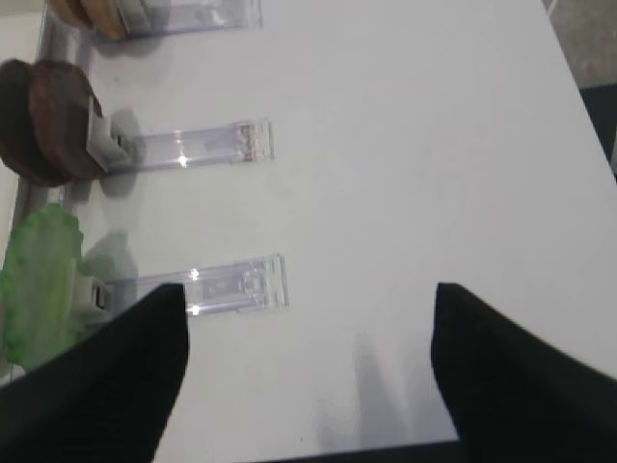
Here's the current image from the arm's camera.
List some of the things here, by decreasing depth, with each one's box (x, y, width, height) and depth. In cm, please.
clear plastic strip: [117, 0, 144, 38], 44.1 cm
clear plastic strip: [106, 120, 168, 55], 40.7 cm
clear plastic strip: [107, 255, 181, 61], 35.4 cm
brown toy patty: [29, 60, 75, 120], 33.1 cm
brown toy patty: [0, 60, 68, 127], 33.1 cm
green toy lettuce: [0, 204, 86, 167], 28.3 cm

